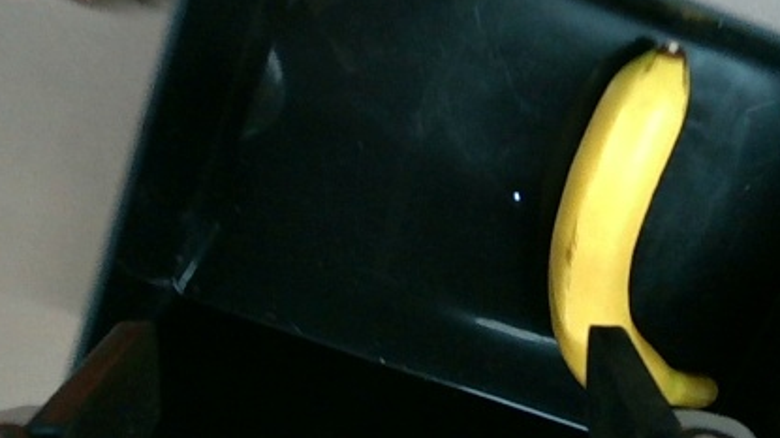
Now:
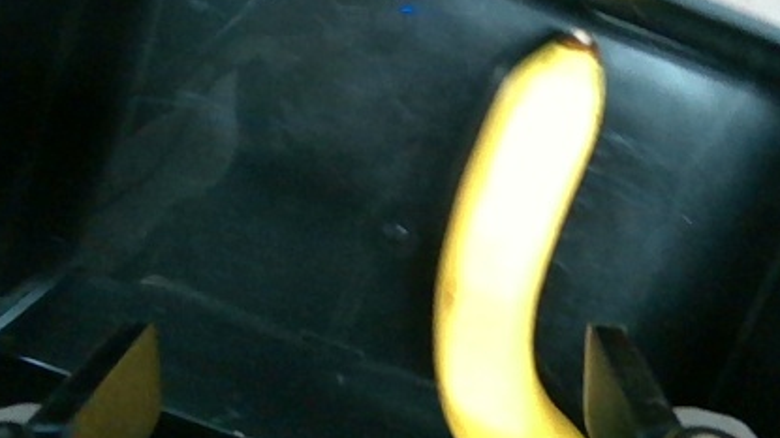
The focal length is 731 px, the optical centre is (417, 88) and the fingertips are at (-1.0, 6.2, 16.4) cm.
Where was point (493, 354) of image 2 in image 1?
[599, 298]
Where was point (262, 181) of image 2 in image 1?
[406, 160]
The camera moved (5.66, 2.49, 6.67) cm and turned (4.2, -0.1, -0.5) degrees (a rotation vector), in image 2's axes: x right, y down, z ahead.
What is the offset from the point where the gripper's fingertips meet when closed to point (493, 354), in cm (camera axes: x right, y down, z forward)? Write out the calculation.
Match in image 1: (599, 298)
Lens distortion: small
With the camera's turn undone = (599, 298) rotated by (-4.2, 0.1, 0.5) degrees = (603, 359)
Shift in x = 603 - 493 = 110 px
Pixels from centre = 603 - 417 = 186 px
Depth = (focal length · move right - pixels from centre · move ahead) / shift = (731 · 5.66 - 186 · 6.67) / 110 = (4137.46 - 1240.62) / 110 = 2896.84 / 110 = 26.3 cm
Right of the camera = (x - centre x) · depth / focal length = (493 - 417) · 26.3 / 731 = 2.7 cm
Down from the camera = (y - centre y) · depth / focal length = (354 - 88) · 26.3 / 731 = 9.6 cm
From the fingertips = (right, down, depth) - fingertips = (2.7, 9.6, 26.3) - (-1.0, 6.2, 16.4) = (3.7, 3.4, 9.9) cm
Would closing now pinch that exact spot? no
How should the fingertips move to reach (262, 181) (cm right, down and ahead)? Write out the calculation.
Match in image 1: (406, 160)
Lens distortion: small
With the camera's turn undone = (406, 160) rotated by (-4.2, 0.1, 0.5) degrees = (406, 214)
Shift in x = 406 - 262 = 144 px
Pixels from centre = 406 - 417 = -11 px
Depth = (focal length · move right - pixels from centre · move ahead) / shift = (731 · 5.66 - (-11) · 6.67) / 144 = (4137.46 - (-73.37)) / 144 = 4210.83 / 144 = 29.2 cm
Right of the camera = (x - centre x) · depth / focal length = (262 - 417) · 29.2 / 731 = -6.2 cm
Down from the camera = (y - centre y) · depth / focal length = (181 - 88) · 29.2 / 731 = 3.7 cm
From the fingertips = (right, down, depth) - fingertips = (-6.2, 3.7, 29.2) - (-1.0, 6.2, 16.4) = (-5.2, -2.5, 12.8) cm
Would closing now pinch that exact spot? no
